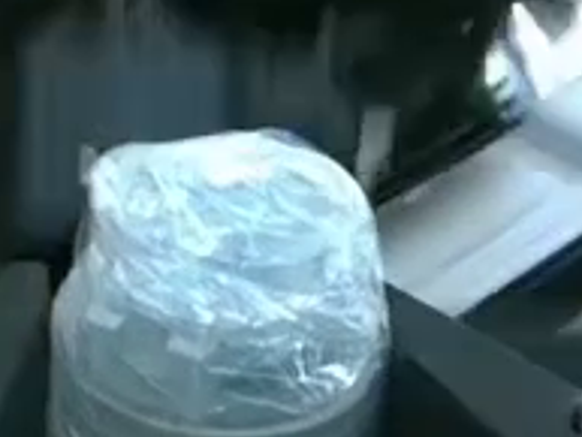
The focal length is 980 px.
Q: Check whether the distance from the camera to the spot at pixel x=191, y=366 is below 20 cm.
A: Yes
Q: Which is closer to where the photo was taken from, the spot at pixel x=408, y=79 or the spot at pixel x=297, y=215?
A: The spot at pixel x=297, y=215
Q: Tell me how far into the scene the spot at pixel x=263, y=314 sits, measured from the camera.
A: 9.0 cm
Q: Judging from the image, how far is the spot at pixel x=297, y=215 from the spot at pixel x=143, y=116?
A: 6.1 cm
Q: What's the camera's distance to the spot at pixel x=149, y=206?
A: 9.6 cm
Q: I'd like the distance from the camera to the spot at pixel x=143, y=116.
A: 15.3 cm
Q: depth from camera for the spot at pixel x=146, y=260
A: 9.2 cm
